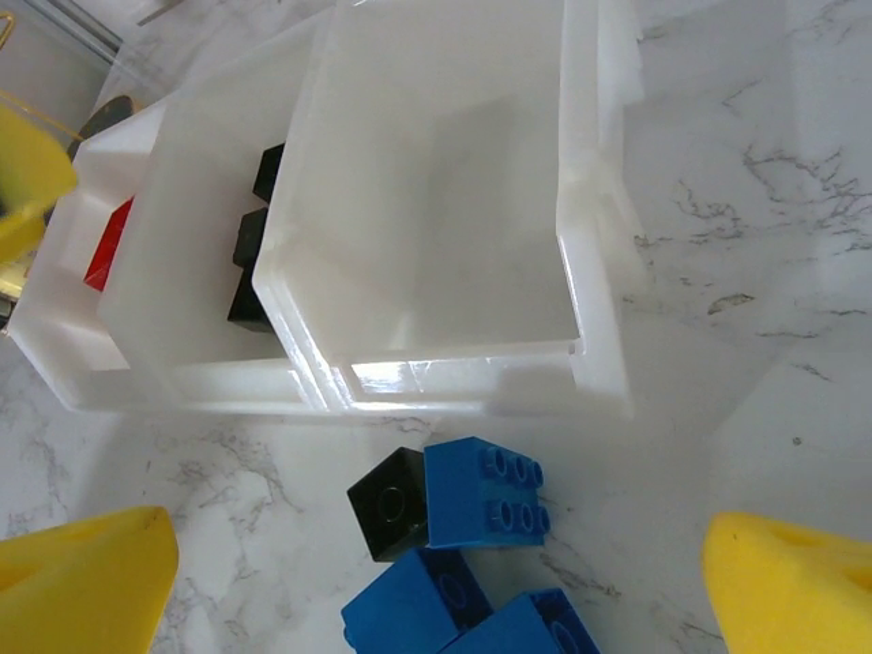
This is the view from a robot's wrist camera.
So in this shot, is the marble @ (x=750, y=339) right or left of the blue plastic brick @ (x=483, y=500)?
Options: right | left
Answer:
right
I need the blue lego @ (x=540, y=623) at the marble. Do I move it left or right in the picture?
Options: left | right
Answer:
right
To place the blue plastic brick @ (x=483, y=500) at the blue lego @ (x=540, y=623), would a person move it down or up in the picture?
Options: up | down
Answer:
down
Picture-wise, does getting the marble to the blue plastic brick @ (x=483, y=500) require moving it down or up?
Options: up | down
Answer:
down
Does moving the gripper forward 220 millimeters result in the fingertips passing the marble?
Options: No | Yes
Answer:
Yes
